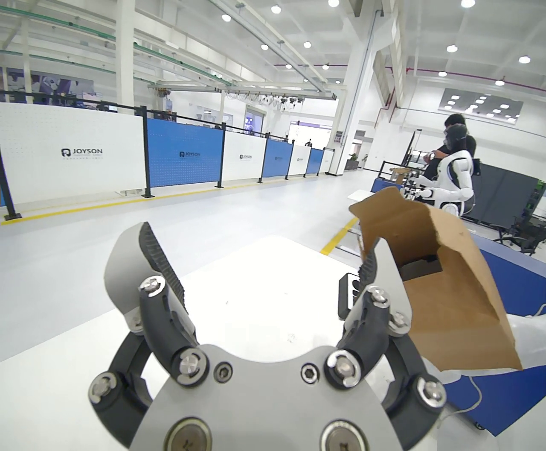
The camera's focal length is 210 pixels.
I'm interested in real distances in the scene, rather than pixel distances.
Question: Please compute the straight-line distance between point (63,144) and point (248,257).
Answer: 2.60 metres

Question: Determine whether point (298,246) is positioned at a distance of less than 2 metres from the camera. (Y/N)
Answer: Y

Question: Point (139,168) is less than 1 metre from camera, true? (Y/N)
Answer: N

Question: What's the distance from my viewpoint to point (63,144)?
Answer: 1.96 metres

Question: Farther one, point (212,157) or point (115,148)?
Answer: Point (212,157)

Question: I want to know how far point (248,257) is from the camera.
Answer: 0.68 metres

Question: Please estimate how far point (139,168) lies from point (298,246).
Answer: 2.76 metres

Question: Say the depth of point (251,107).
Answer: 6.54 metres

